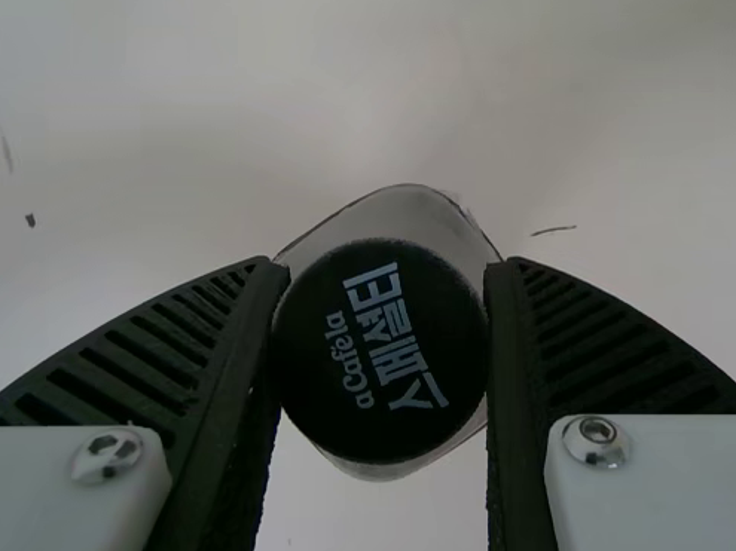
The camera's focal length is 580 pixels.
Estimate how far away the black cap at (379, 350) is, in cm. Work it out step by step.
Physical size ≈ 4.1 cm
Opposite edges: (379, 239), (379, 464)
Apparent size = 464 - 239 = 225 px
Depth = focal length × physical size / apparent size = 580 × 4.1 / 225 = 10.6 cm
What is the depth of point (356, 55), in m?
0.300
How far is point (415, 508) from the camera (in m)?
0.267
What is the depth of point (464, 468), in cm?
27.1
